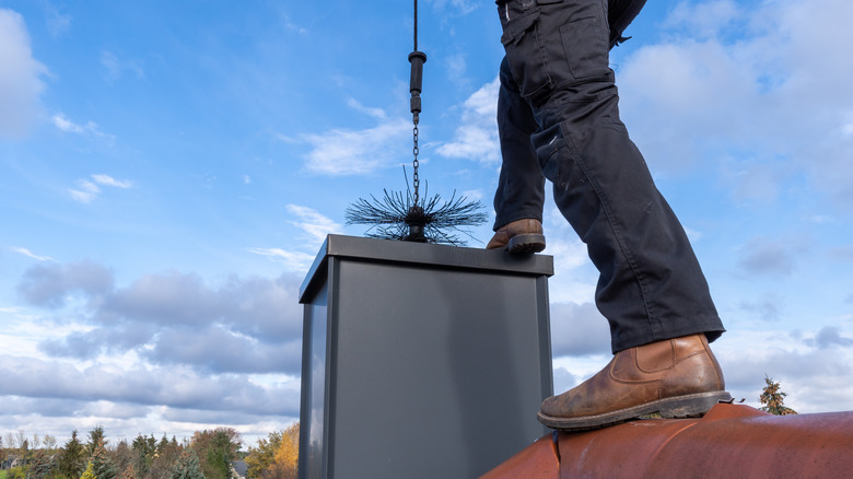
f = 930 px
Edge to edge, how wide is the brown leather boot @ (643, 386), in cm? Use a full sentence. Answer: To fit around the brown leather boot @ (643, 386), the fingers should spread 10 centimetres.
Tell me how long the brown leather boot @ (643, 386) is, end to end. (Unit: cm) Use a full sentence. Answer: The longest side of the brown leather boot @ (643, 386) is approximately 29 centimetres.
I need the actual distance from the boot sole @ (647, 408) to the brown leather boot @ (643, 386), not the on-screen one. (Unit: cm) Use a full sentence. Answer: Going straight from the boot sole @ (647, 408) to the brown leather boot @ (643, 386) covers 3 centimetres.
